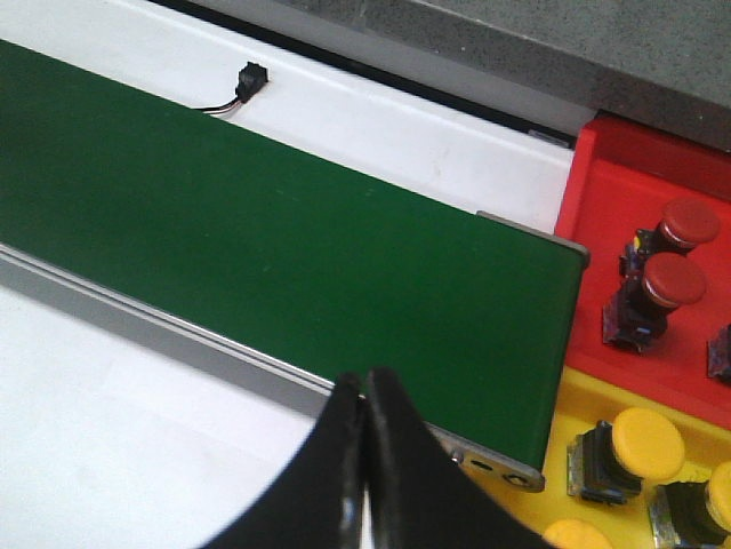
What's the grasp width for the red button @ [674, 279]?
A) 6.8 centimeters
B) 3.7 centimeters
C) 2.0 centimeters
B
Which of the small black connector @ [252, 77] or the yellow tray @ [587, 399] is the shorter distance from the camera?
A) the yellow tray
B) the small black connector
A
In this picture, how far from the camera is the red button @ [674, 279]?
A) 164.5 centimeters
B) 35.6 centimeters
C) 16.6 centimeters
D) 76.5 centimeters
B
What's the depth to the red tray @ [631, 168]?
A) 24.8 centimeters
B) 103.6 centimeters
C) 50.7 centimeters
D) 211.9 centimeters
C
